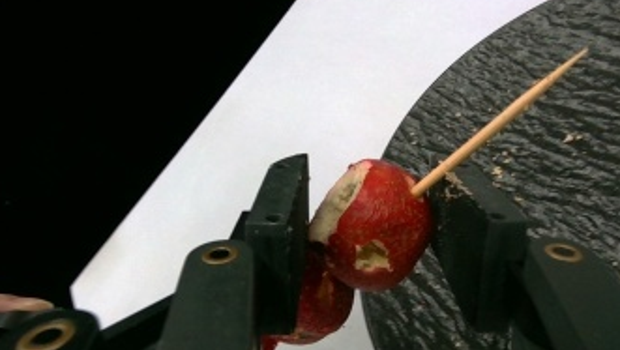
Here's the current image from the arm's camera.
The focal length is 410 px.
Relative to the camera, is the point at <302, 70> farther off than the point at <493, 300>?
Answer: Yes
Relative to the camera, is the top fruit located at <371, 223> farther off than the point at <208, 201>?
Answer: No
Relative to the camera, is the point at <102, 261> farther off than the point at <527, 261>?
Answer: Yes
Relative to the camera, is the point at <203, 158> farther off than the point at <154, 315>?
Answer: Yes
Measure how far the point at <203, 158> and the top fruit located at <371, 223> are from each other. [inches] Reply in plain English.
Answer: 13.9 inches
